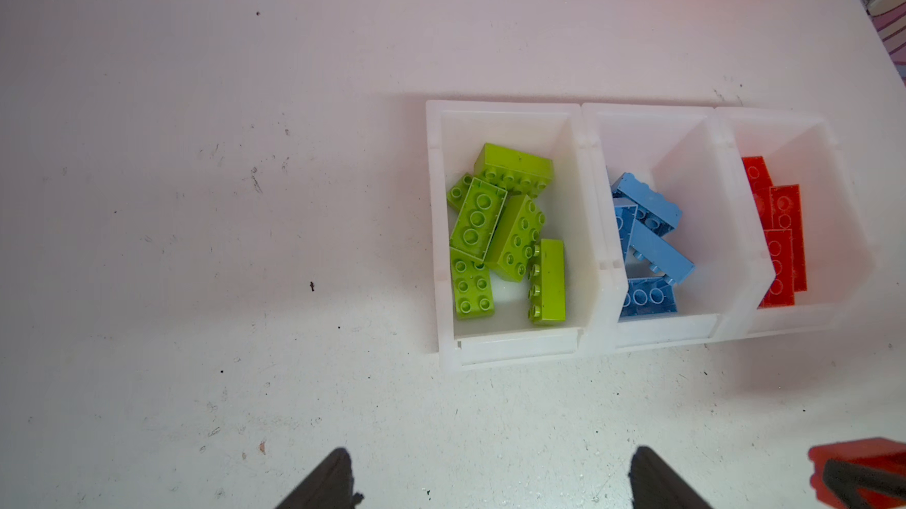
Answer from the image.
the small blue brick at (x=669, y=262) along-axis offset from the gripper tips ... 203 millimetres
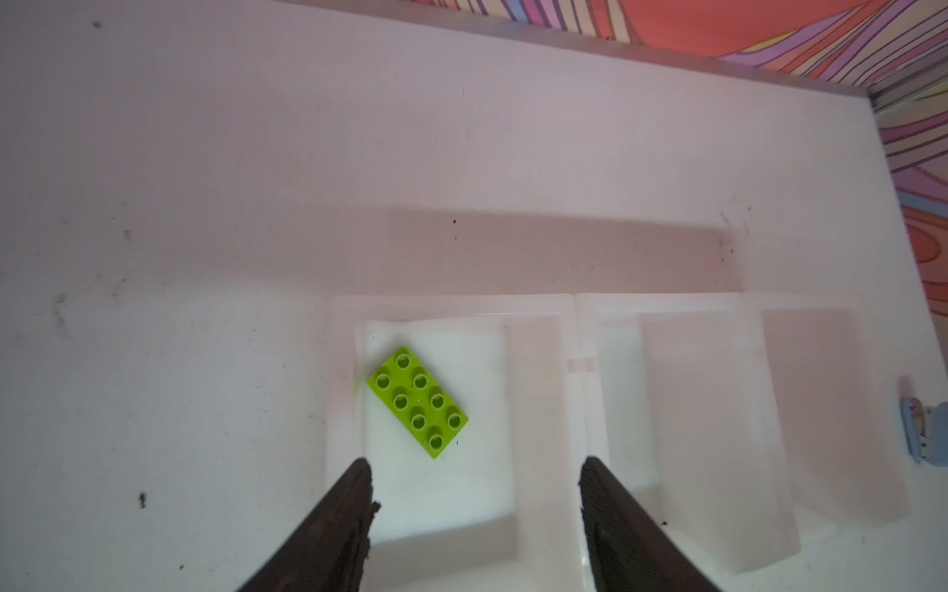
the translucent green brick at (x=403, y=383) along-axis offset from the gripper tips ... 100 millimetres
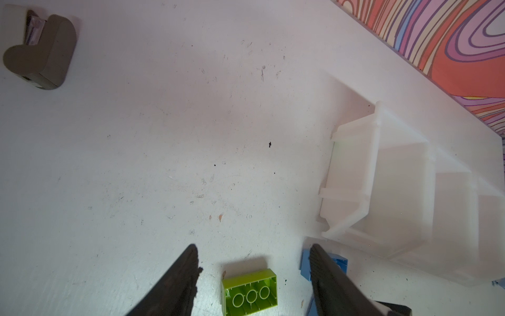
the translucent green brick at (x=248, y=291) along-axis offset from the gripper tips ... 54 millimetres
